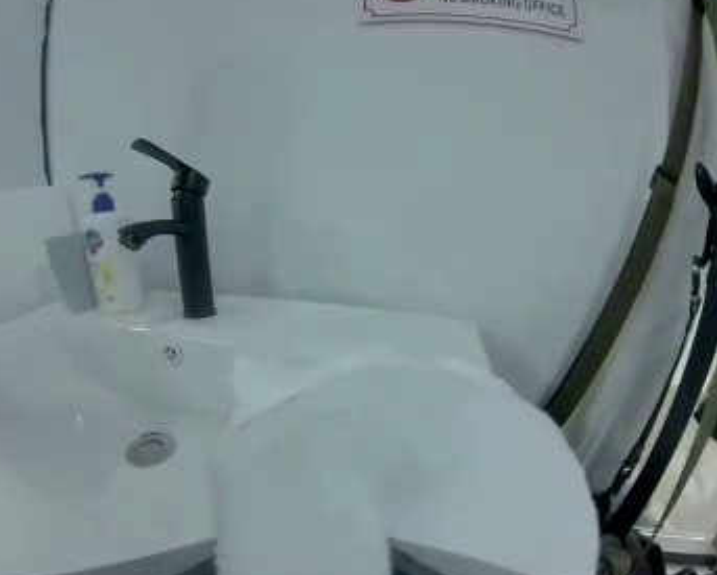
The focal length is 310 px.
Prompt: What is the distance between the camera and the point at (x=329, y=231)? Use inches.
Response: 16.7 in

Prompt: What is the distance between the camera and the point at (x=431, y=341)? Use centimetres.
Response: 34.3 cm

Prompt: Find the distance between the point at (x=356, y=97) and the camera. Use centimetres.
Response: 38.5 cm

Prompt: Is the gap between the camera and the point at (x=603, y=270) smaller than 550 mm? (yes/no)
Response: yes

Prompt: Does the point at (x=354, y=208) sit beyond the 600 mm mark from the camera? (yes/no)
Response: no

